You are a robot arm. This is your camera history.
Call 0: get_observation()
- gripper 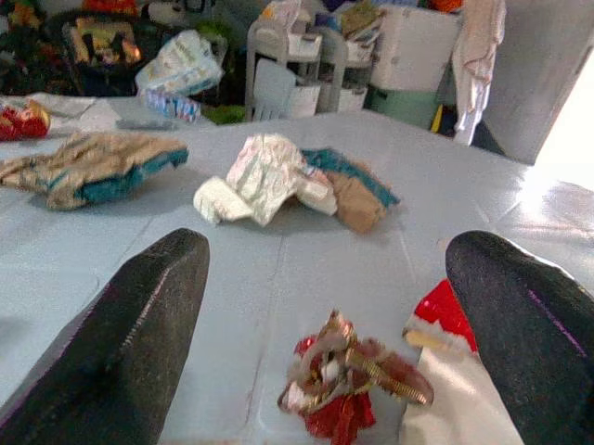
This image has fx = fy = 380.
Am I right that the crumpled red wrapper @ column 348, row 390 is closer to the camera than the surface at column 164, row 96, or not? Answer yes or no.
Yes
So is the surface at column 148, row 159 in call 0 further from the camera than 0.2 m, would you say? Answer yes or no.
Yes
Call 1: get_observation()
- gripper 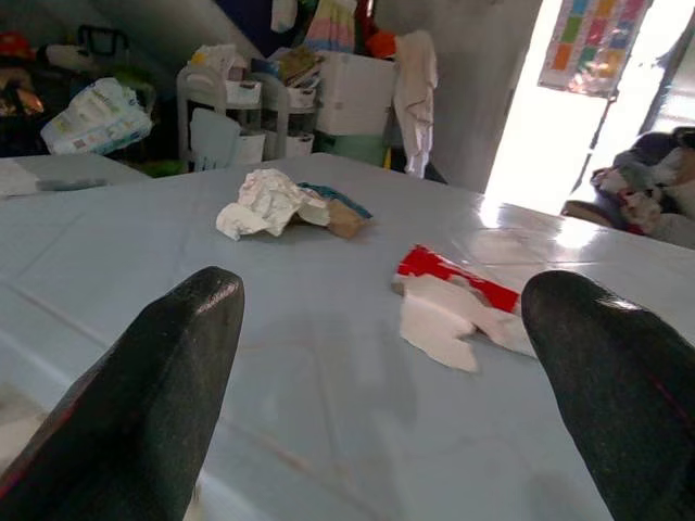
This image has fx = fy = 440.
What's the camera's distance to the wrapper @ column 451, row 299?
0.355 m
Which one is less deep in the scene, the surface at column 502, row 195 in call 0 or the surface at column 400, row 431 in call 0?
The surface at column 400, row 431 in call 0
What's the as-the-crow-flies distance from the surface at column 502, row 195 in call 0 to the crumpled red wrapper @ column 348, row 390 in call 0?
0.440 m
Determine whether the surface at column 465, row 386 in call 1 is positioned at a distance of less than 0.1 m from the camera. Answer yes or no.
No
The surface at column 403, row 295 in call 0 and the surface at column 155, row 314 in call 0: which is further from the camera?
The surface at column 403, row 295 in call 0
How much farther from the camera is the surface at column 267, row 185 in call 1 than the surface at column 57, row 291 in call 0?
0.243 m
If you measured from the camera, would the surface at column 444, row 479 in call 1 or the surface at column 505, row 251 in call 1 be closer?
The surface at column 444, row 479 in call 1
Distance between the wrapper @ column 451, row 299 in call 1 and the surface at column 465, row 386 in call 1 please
0.085 m
